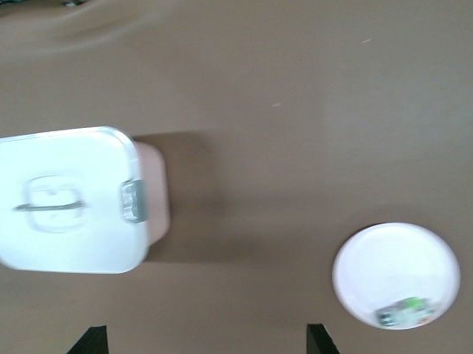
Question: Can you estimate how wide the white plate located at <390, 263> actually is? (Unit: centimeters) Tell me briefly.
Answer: In reality, the white plate located at <390, 263> is 19.6cm wide.

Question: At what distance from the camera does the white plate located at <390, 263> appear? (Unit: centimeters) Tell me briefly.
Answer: The white plate located at <390, 263> appears at a camera distance of 56.3cm.

